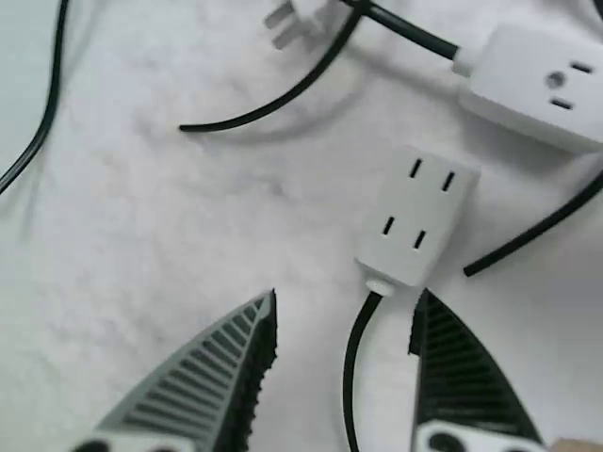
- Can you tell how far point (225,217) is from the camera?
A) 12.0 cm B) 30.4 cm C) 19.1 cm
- C
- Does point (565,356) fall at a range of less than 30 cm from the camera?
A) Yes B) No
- A
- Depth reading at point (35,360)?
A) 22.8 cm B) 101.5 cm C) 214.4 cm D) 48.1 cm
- A
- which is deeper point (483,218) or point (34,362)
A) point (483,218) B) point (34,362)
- B
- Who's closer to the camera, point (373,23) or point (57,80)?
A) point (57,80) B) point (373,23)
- B
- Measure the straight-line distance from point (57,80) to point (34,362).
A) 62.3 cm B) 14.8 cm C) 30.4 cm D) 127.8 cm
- B
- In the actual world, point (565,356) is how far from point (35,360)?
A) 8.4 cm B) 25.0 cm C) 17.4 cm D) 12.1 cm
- B
